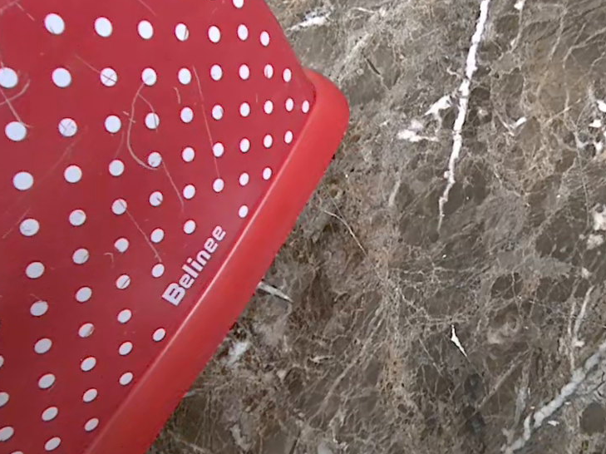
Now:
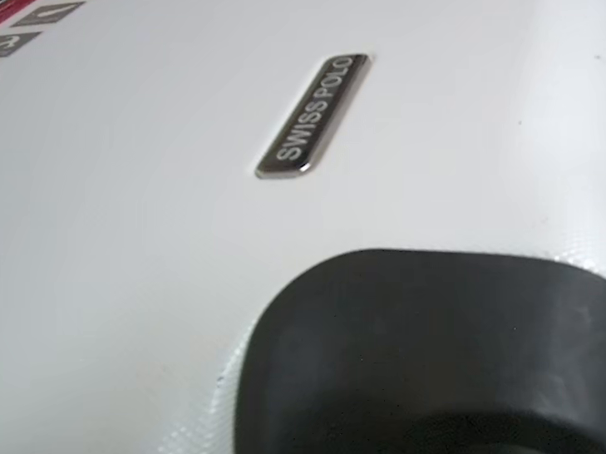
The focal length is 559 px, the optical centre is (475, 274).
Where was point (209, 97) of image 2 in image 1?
out of view
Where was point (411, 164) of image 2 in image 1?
out of view
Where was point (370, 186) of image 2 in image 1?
out of view
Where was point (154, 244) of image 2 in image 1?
out of view
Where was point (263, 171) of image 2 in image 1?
out of view
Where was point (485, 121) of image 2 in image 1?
out of view
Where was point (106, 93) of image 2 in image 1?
out of view
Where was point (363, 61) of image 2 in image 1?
out of view
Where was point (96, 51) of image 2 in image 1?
out of view
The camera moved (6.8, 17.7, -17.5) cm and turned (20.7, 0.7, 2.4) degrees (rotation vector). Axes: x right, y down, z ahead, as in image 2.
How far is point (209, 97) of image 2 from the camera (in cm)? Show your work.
In image 1: out of view, so can't triangulate
Depth by eye ~ 16.9 cm
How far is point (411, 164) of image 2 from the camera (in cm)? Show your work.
In image 1: out of view, so can't triangulate
Depth by eye ~ 13.3 cm
